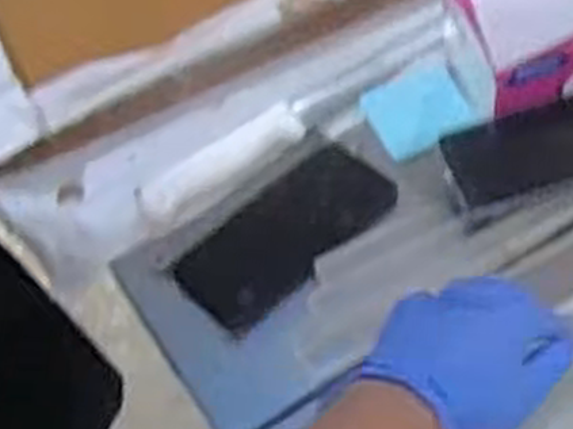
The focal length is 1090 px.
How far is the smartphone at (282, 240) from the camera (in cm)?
79.4
